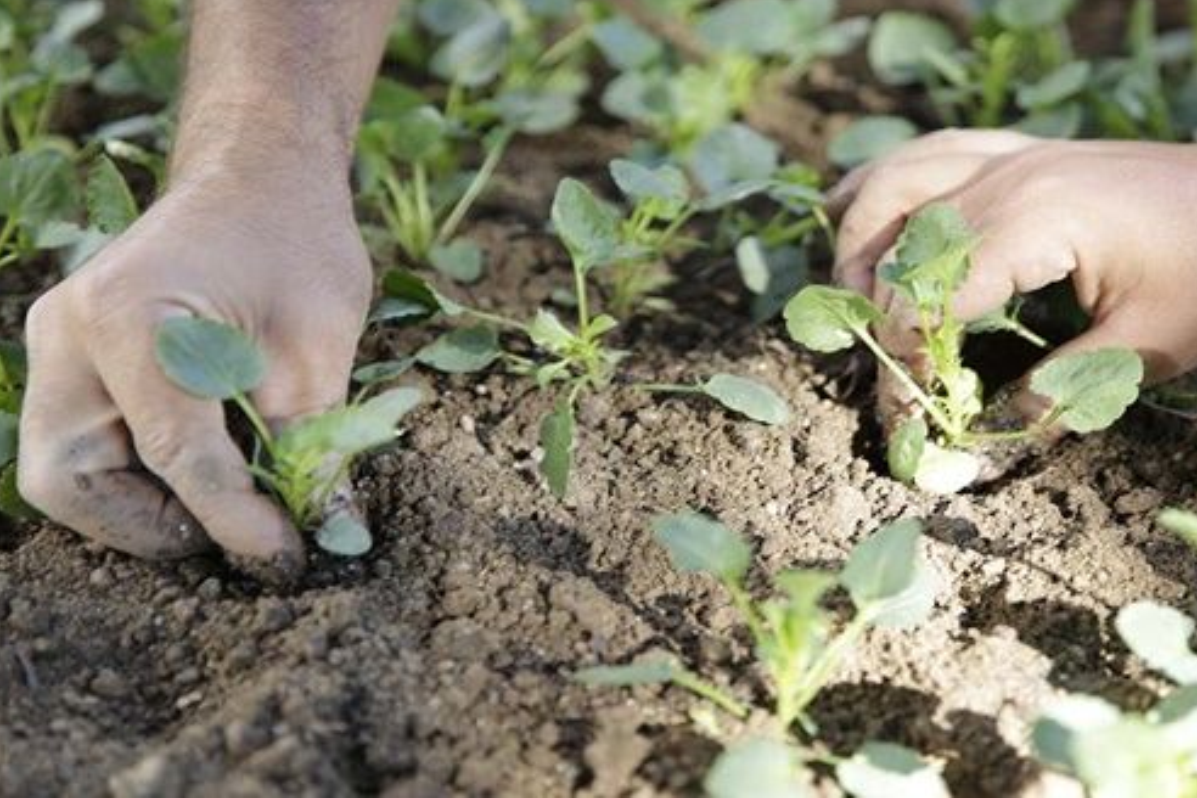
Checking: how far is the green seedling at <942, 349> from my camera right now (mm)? 962
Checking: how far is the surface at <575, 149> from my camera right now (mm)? 1244
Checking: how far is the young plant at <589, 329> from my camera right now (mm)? 989
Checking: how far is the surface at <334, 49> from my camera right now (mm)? 1018
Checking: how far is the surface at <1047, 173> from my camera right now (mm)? 972
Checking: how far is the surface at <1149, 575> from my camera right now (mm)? 953
